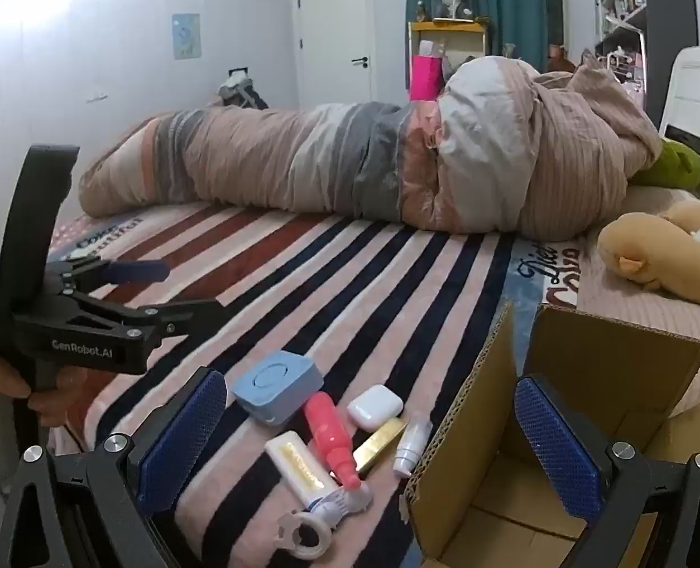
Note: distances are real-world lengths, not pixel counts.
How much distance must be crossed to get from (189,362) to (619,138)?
79.7cm

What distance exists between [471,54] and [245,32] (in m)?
2.000

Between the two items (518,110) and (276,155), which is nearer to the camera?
(518,110)

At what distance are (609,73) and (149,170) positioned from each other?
3.699 ft

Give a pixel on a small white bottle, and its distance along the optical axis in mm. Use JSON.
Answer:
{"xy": [411, 444], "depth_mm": 287}

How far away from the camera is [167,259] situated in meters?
0.641

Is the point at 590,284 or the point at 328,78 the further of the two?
the point at 328,78

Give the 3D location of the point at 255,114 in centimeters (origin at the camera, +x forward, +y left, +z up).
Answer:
(77.6, 24.4, 42.8)

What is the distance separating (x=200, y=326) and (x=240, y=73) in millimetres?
2786

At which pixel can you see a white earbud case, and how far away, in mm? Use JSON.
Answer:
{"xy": [375, 406], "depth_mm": 333}

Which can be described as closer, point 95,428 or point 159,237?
point 95,428

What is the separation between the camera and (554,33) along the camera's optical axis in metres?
1.827

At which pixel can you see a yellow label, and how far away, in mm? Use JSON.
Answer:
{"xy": [297, 466], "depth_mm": 273}

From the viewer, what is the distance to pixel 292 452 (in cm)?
28.7

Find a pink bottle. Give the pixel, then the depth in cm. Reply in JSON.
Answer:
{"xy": [332, 438], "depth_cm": 28.2}

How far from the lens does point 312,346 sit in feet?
1.415

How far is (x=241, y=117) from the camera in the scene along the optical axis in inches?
30.10

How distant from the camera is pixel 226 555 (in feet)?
0.690

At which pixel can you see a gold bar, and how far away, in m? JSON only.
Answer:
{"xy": [380, 444], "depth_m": 0.296}

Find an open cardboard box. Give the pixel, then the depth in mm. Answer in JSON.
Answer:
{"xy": [500, 503], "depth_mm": 227}

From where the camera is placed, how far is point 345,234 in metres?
0.698

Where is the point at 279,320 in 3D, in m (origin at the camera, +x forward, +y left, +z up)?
(0.477, 0.099, -0.052)

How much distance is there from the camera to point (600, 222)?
0.535 meters
